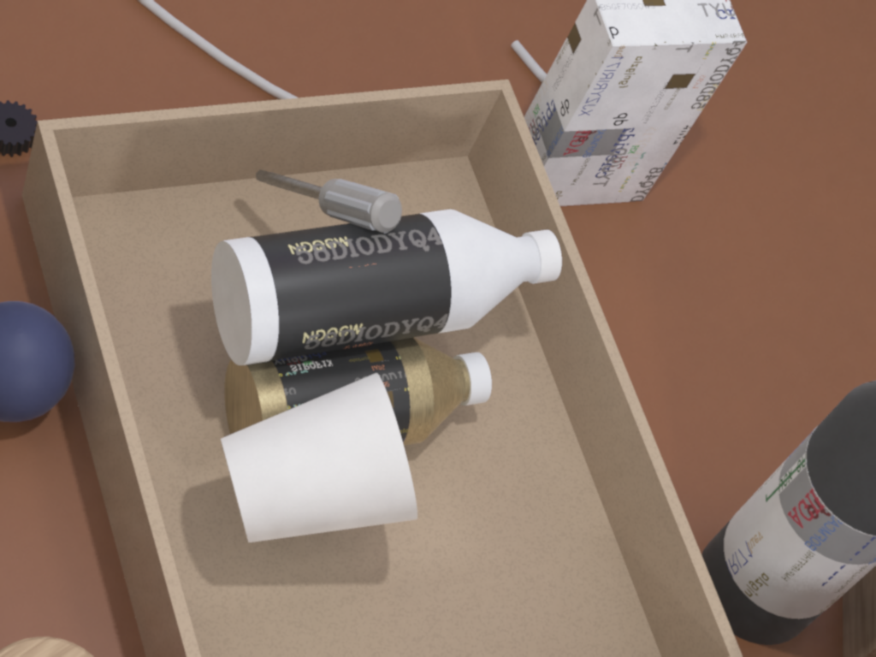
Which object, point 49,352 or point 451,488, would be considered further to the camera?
point 451,488

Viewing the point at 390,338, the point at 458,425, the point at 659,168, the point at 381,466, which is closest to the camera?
the point at 381,466

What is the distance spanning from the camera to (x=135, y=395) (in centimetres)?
115.8

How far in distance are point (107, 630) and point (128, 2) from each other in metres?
0.438

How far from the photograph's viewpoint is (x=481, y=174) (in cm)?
130.6

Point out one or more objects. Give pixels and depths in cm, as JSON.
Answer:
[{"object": "bottle", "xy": [368, 283], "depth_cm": 110.3}, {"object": "screwdriver", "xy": [345, 200], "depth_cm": 112.4}]

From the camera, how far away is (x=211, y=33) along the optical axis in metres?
1.316

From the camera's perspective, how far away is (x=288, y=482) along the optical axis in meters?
1.053

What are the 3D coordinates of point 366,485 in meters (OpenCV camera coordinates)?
(-0.037, 0.082, 1.055)

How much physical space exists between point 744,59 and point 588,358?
1.136ft

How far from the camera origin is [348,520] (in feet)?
3.508

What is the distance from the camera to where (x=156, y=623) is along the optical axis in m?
1.051

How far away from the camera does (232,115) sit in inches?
46.98

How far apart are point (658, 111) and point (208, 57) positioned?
29.3cm

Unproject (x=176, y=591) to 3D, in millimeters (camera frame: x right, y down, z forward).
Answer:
(-133, 133, 1023)

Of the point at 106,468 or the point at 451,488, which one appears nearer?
the point at 106,468

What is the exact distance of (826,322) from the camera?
1341 millimetres

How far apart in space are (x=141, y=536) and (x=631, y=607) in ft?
0.986
